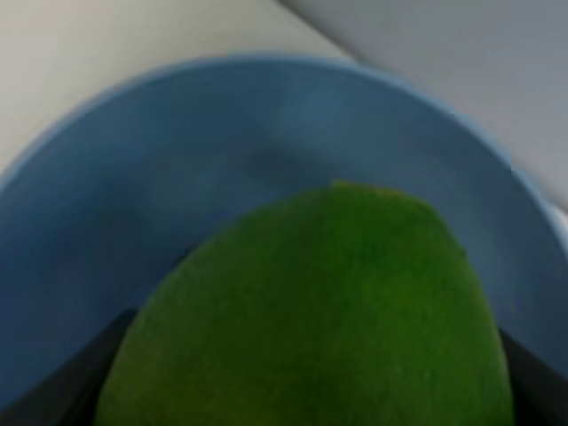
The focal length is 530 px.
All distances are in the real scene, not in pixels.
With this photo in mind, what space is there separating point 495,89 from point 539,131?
0.093 feet

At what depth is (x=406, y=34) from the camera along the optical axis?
27.3cm

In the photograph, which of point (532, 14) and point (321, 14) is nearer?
point (532, 14)

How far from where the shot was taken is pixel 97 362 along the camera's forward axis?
3.63 inches

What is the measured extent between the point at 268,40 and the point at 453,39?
0.411 ft

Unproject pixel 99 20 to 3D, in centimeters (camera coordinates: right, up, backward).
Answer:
(-11.5, 12.3, -34.0)

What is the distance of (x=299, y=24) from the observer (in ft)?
1.09

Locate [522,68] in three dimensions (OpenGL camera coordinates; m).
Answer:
(0.104, 0.064, -0.234)

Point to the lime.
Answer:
(319, 311)

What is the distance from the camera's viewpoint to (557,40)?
0.21 metres

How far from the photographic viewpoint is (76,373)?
0.09 metres

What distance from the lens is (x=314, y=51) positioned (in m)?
0.33

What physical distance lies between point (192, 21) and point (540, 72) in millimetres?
210

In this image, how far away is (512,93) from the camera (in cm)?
24.6

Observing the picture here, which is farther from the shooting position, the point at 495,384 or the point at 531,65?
the point at 531,65

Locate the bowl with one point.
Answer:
(178, 177)

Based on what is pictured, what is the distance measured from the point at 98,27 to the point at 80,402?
308mm

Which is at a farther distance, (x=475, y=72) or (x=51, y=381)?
(x=475, y=72)

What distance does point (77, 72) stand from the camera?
0.33 m
